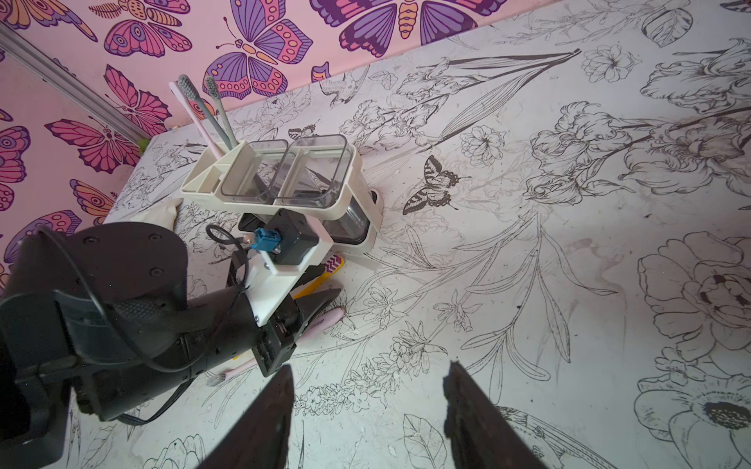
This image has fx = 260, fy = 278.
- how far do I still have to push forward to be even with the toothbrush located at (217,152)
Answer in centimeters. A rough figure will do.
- roughly 30 centimeters
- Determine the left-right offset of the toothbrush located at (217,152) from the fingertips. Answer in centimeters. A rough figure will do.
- 21 centimeters to the left
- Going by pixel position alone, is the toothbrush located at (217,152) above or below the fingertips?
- above
